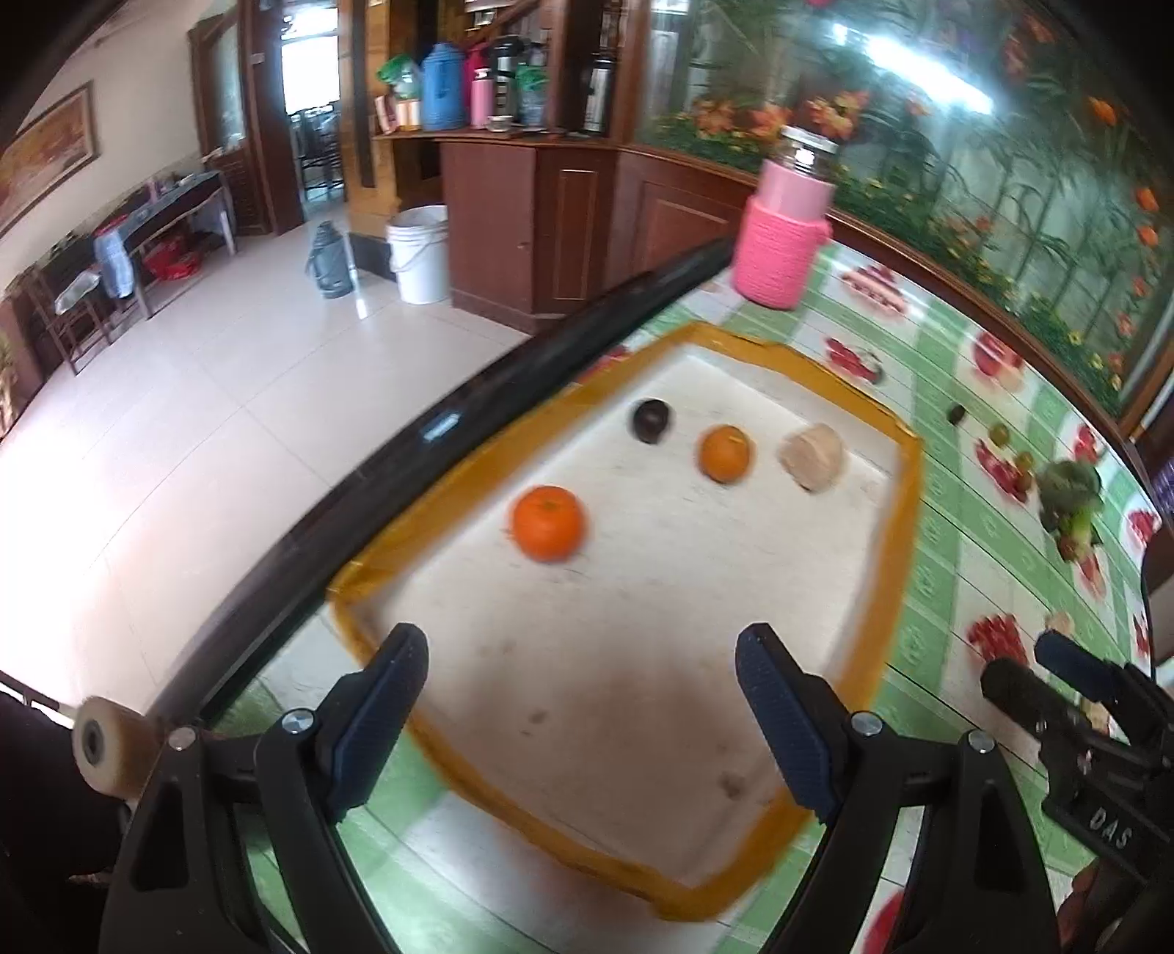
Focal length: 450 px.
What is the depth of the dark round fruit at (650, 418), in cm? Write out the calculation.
True size ~ 2.6 cm
Edges: (637, 439), (662, 401)
Size in pixels = sqrt((662 - 637)**2 + (439 - 401)**2) = 45 px
Depth = focal length * true size / size in pixels = 450 * 2.6 / 45 = 26.0 cm
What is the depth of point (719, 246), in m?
0.462
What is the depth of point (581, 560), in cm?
21.2
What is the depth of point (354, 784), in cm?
6.2
